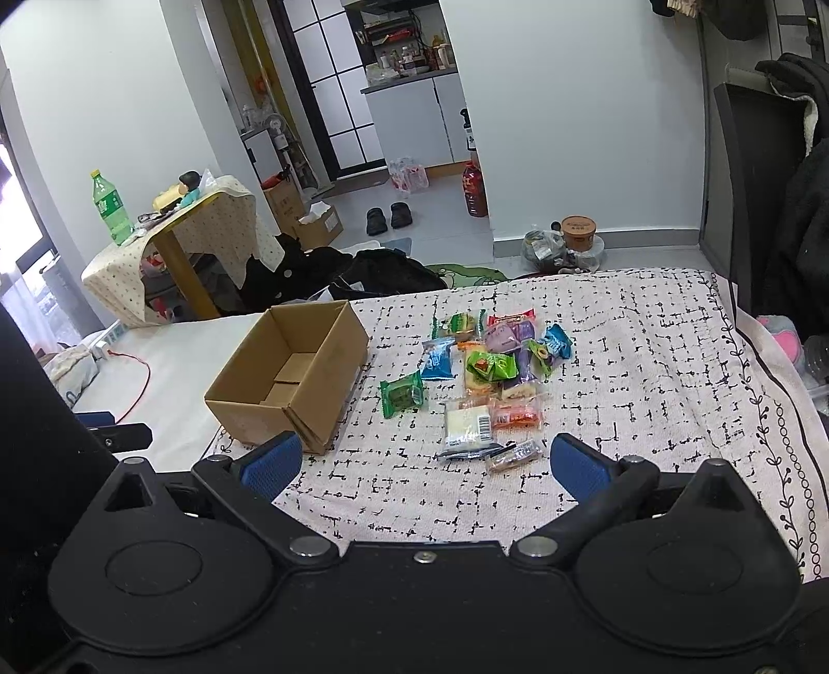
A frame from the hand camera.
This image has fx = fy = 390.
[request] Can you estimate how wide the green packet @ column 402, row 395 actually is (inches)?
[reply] 2.2 inches.
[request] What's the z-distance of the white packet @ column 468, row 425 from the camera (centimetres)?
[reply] 41.5 centimetres.
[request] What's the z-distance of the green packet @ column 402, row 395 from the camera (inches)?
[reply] 18.9 inches.
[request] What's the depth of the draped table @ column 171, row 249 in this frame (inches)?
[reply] 38.7 inches.
